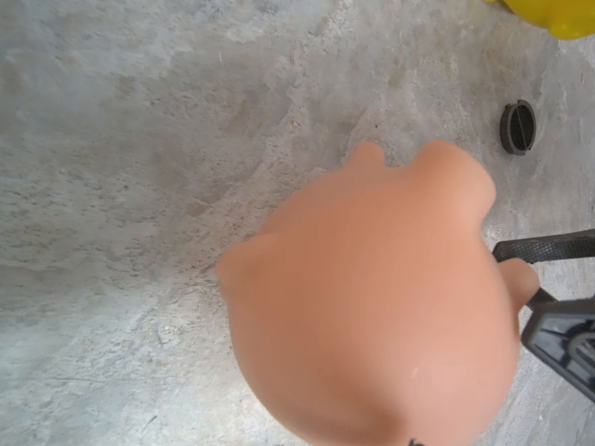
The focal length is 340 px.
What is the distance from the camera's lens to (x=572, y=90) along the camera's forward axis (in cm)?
27.3

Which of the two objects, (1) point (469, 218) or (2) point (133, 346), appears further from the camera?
(2) point (133, 346)

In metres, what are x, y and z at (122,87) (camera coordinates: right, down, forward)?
(-0.064, -0.046, 0.146)

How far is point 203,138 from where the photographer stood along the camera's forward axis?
15.7cm

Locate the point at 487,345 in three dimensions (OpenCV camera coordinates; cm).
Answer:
(5.6, 3.4, 8.8)

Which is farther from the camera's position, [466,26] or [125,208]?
[466,26]

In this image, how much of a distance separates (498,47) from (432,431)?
0.815 ft

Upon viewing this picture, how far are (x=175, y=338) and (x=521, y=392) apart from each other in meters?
0.293

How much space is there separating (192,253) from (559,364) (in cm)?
15.6

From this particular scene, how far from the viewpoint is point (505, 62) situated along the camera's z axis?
0.235m

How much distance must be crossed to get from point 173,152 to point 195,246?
1.46 inches

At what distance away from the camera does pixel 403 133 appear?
0.654 feet

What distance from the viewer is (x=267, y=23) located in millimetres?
167

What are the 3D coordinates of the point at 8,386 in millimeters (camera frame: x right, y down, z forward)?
(-101, 55, 131)

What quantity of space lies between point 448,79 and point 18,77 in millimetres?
208

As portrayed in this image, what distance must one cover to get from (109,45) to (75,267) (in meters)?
0.078

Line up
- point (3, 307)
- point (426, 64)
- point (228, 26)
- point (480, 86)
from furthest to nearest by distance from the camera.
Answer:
point (480, 86) > point (426, 64) > point (228, 26) > point (3, 307)

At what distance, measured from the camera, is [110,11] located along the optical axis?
0.476 feet

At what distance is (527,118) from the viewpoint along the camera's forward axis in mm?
241

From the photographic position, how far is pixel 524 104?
0.236 meters

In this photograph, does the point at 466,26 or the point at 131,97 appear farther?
the point at 466,26

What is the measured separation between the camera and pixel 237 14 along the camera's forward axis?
162 mm

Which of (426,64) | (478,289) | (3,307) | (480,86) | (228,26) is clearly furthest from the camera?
(480,86)
